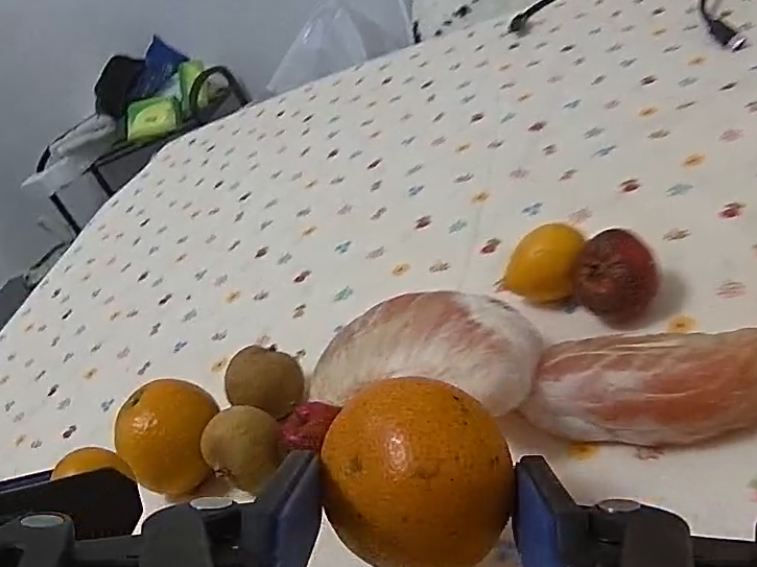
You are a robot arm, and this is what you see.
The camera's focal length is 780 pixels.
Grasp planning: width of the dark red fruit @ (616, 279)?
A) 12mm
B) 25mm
B)
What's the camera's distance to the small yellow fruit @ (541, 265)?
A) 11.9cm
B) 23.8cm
B)
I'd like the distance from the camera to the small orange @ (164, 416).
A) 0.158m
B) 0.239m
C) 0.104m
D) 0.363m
B)
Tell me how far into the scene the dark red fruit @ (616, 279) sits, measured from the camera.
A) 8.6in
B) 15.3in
A)
